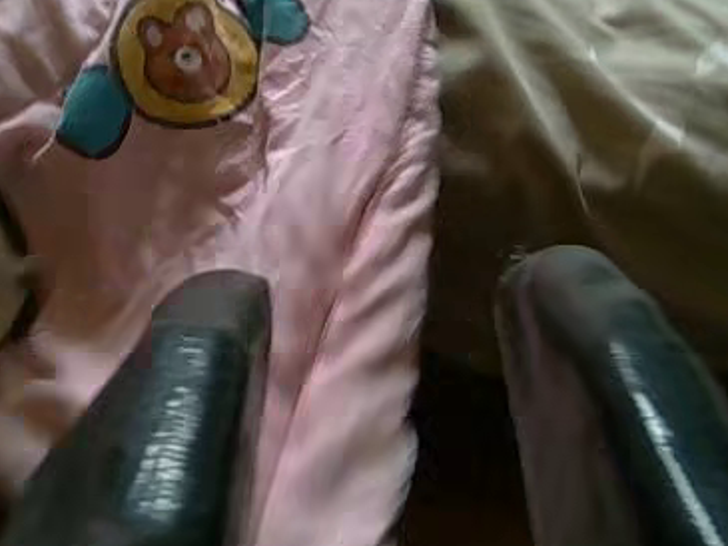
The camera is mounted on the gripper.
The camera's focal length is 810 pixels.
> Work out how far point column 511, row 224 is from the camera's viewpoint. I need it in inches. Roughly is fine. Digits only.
18
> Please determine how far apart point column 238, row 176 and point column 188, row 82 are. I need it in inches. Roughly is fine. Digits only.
2
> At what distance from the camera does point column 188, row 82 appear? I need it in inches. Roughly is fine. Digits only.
15
